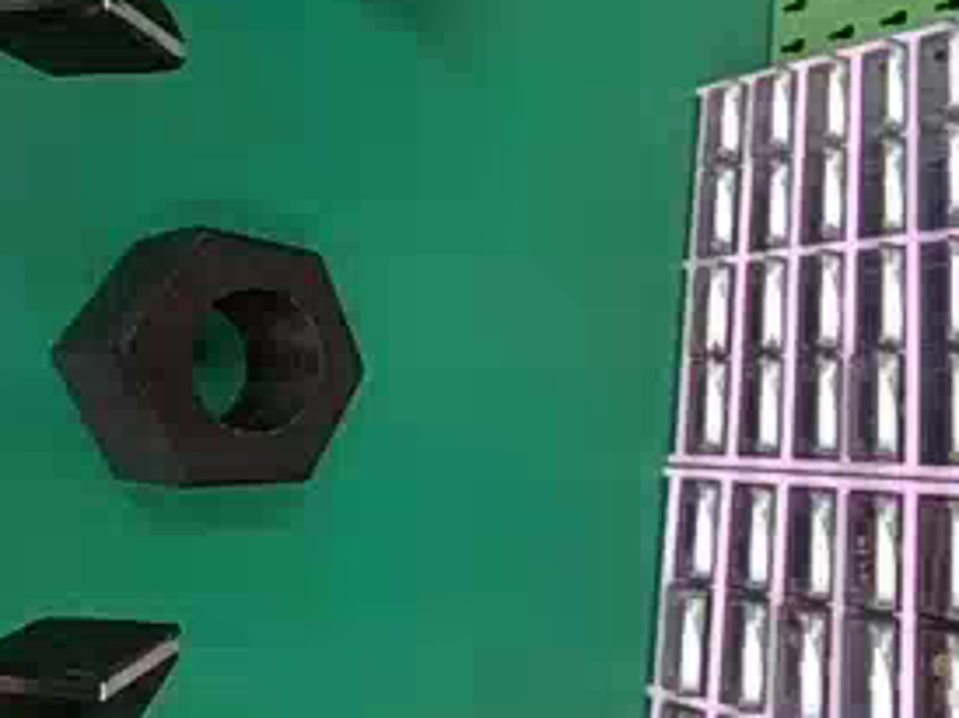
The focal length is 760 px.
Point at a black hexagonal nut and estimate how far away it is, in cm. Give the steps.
Location: (190, 274)
Edges: (208, 229), (208, 485)
Apparent size = 485 - 229 = 256 px
Actual size ≈ 8.3 cm
Distance from the camera = focal length * actual size / apparent size = 760 * 8.3 / 256 = 24.6 cm
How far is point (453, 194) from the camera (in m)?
0.412
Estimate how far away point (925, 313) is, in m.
0.502
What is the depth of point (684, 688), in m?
0.534
